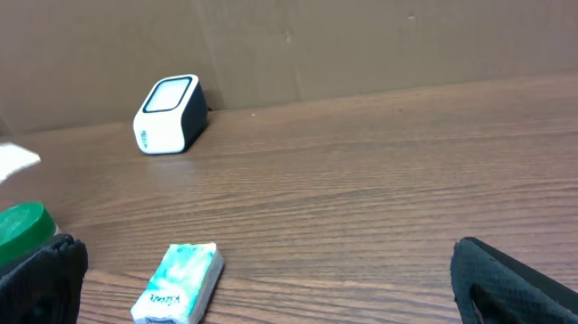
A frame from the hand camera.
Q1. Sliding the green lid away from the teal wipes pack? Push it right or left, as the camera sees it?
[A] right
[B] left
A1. [B]

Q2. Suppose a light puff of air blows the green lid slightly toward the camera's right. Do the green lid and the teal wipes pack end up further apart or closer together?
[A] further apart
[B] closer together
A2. [B]

